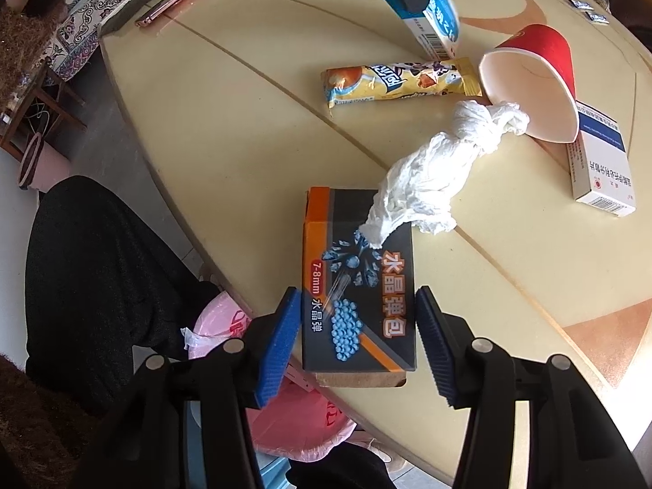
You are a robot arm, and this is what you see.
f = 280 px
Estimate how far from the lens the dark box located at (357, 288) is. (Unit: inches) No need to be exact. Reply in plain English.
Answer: The estimated depth of the dark box located at (357, 288) from the camera is 5 in.
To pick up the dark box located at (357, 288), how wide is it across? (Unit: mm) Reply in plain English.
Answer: The dark box located at (357, 288) has a width of 49 mm.
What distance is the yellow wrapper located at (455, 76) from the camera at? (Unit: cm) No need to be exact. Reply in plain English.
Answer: The z-distance from the camera to the yellow wrapper located at (455, 76) is 16 cm.
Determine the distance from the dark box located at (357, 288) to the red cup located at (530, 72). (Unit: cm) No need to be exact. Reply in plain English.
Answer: Measured point to point, the dark box located at (357, 288) and the red cup located at (530, 72) are 23 cm apart.
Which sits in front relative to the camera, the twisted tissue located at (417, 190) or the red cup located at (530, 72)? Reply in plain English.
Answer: Between the twisted tissue located at (417, 190) and the red cup located at (530, 72), the lens is nearest to the twisted tissue.
